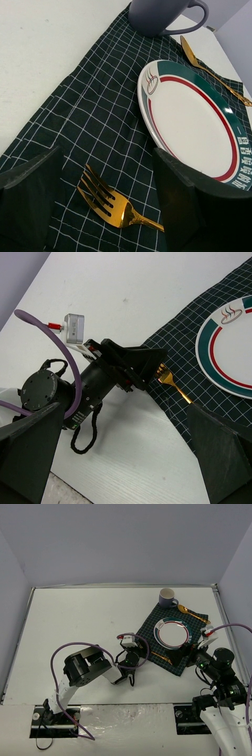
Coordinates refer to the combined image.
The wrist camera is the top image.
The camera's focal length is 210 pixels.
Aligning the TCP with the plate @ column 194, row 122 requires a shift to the right.
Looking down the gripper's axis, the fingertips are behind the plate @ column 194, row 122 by 10.6 centimetres.
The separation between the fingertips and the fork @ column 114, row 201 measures 4.7 centimetres.
